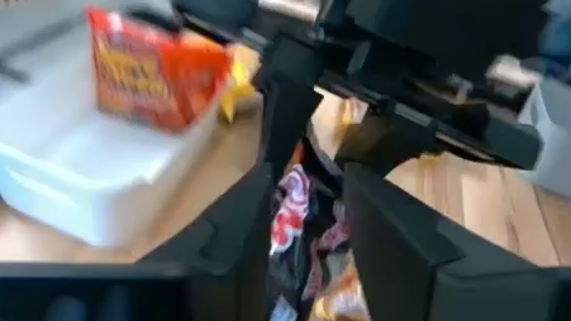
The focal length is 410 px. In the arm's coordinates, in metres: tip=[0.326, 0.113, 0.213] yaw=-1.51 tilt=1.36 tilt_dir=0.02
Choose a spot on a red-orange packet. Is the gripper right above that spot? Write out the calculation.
Red-orange packet: at (160, 71)
Going straight down, the gripper lands at: (277, 311)
Gap right in the picture ≈ -0.103 m
Gap up in the picture ≈ 0.270 m
Picture right, in the arm's axes = (cos(yaw), sin(yaw)) = (cos(-1.51), sin(-1.51)) = (0.061, -0.998)
Picture up, in the arm's axes = (-sin(yaw), cos(yaw)) = (0.998, 0.061)
Move = gap right × picture right + gap up × picture up = -0.103 × (0.061, -0.998) + 0.270 × (0.998, 0.061) = (0.263, 0.119) m
Target = tip + move = (0.326, 0.113) + (0.263, 0.119) = (0.589, 0.232) m
Length of the move = √(0.263² + 0.119²) = 0.289 m
Lined up (within 0.02 m)? 0.289 ≥ 0.02, so no
